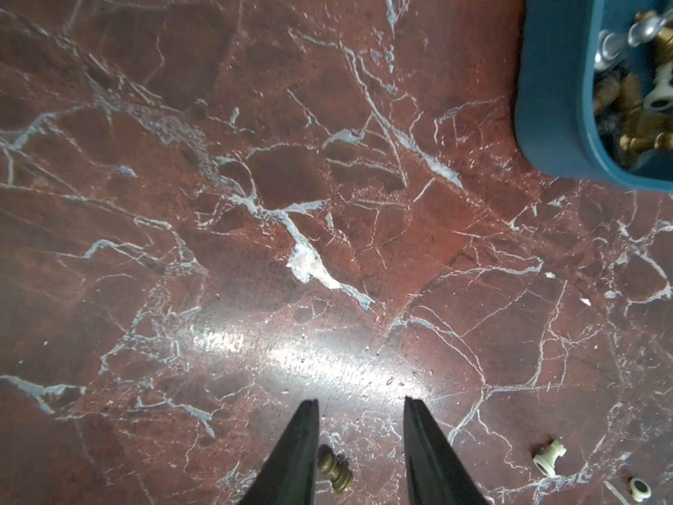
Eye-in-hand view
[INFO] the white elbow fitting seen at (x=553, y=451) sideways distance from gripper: 17.9 centimetres right.
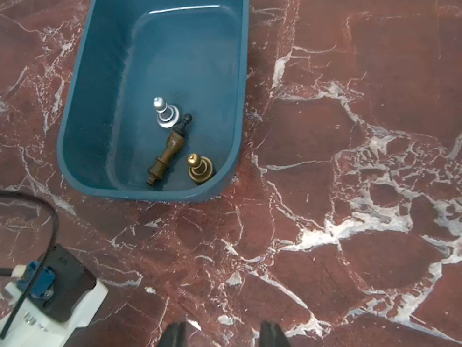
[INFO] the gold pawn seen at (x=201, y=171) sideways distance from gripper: 1.9 centimetres left.
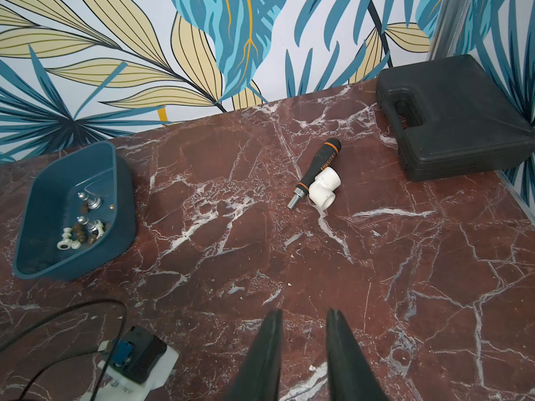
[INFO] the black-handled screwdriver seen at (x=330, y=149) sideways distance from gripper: 4.9 centimetres right.
